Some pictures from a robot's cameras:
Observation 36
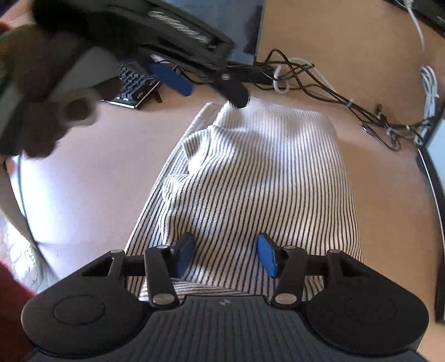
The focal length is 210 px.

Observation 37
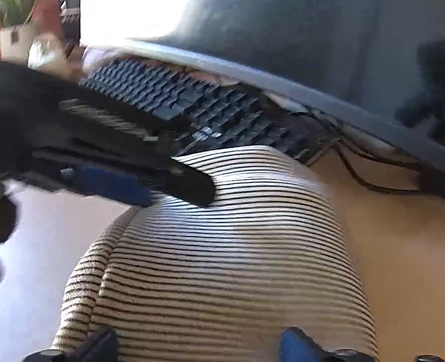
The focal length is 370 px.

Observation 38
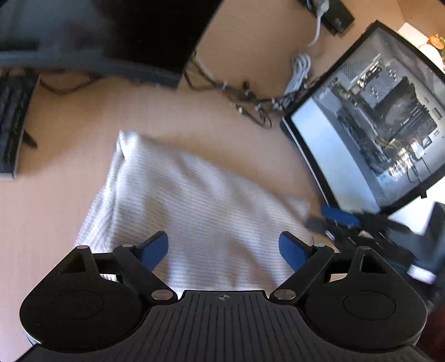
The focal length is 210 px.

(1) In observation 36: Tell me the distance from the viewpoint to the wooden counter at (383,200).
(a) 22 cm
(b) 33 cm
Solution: a
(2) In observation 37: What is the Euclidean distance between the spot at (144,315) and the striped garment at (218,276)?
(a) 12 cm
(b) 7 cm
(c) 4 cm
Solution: c
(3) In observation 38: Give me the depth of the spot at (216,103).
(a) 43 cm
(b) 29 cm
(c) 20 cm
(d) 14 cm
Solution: a
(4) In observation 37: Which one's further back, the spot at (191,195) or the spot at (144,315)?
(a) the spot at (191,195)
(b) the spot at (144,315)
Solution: a
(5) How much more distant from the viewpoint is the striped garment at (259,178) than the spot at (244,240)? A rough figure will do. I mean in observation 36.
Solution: 2 cm.
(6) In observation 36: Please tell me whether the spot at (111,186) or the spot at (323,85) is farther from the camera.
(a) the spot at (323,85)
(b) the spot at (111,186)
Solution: a
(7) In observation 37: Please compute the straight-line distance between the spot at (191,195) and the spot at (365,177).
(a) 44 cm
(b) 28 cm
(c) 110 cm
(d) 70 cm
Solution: b
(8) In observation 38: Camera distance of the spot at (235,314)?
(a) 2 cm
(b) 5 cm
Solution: b
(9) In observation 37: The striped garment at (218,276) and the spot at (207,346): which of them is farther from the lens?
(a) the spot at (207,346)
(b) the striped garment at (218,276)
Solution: b
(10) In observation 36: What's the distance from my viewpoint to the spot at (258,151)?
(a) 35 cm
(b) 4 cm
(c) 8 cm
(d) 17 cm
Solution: d
